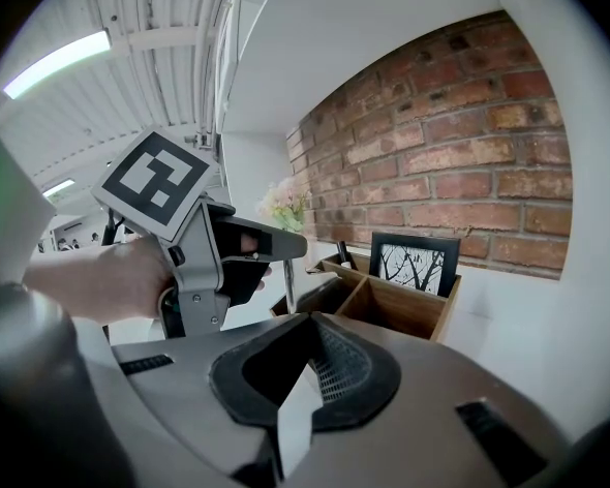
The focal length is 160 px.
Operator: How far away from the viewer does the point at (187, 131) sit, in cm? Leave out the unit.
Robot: 209.8
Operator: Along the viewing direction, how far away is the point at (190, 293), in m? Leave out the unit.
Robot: 0.093
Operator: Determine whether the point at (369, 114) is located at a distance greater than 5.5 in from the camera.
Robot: Yes.
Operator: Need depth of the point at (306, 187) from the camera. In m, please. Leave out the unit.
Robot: 0.634
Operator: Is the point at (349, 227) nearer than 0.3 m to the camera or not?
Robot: No.
